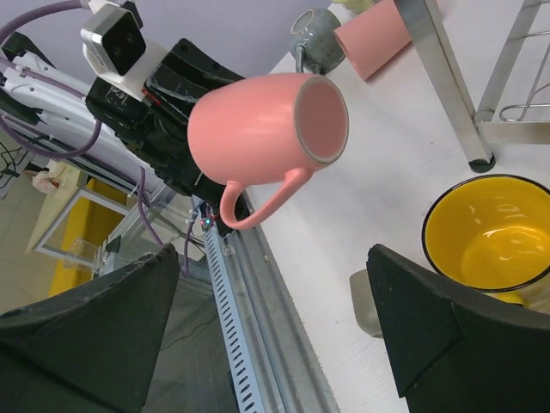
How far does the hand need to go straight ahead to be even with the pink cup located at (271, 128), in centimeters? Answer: 9 centimeters.
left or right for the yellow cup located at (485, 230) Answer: Right.
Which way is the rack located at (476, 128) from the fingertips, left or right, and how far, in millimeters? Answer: Right 177 millimeters.
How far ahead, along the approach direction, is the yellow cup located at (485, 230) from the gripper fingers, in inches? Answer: 4 inches.
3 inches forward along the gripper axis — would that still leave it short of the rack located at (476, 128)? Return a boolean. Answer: True
